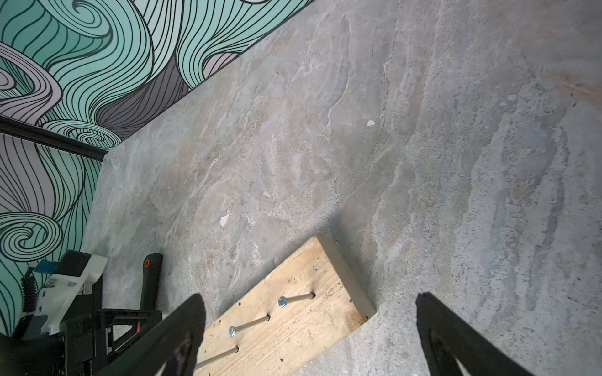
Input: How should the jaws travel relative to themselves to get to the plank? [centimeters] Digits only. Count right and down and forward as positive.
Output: [-0.1, 9.6, 5.0]
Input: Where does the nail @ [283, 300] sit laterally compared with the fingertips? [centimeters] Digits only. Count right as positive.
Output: -1.7
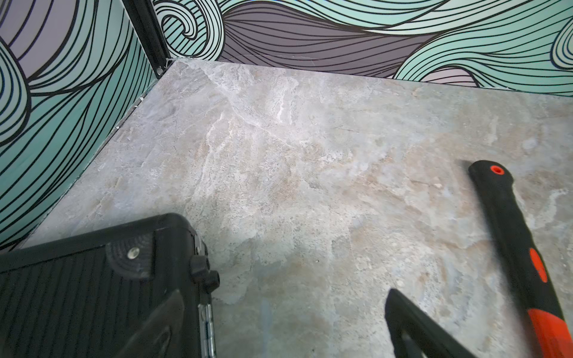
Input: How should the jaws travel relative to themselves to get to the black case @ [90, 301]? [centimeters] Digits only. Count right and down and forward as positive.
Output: [-10.4, 1.4, 0.7]
